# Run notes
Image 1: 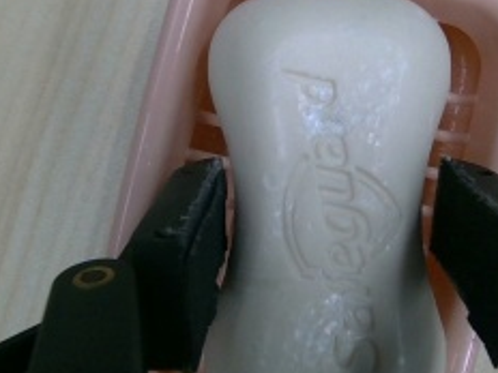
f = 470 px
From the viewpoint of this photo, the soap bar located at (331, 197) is 76 mm away.
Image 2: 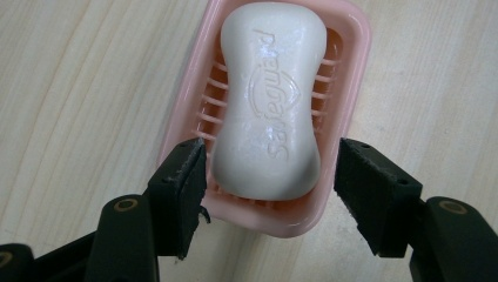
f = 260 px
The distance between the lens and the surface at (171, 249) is 71 mm.
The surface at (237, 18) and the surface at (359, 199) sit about 90 mm from each other.
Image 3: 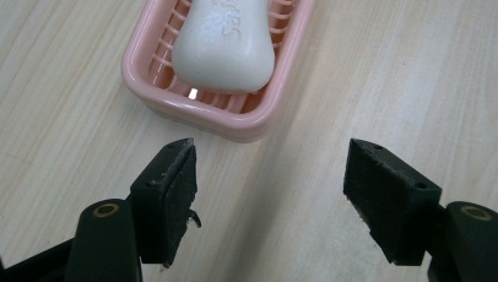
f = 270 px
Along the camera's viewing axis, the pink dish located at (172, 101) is 134 mm out.
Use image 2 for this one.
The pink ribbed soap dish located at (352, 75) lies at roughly 124 mm from the camera.
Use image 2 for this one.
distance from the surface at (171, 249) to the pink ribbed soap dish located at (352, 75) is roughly 109 mm
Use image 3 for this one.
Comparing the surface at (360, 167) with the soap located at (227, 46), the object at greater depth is the soap located at (227, 46).
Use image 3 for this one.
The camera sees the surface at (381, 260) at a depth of 150 mm.
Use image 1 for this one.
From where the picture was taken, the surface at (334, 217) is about 76 mm away.
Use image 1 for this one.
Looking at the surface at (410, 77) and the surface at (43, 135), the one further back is the surface at (43, 135).
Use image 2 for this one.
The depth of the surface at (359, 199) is 82 mm.
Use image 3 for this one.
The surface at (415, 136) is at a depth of 161 mm.
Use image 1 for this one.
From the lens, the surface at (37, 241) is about 141 mm away.
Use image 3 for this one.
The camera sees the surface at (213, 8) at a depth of 123 mm.
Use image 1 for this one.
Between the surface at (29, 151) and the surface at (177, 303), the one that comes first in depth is the surface at (177, 303).
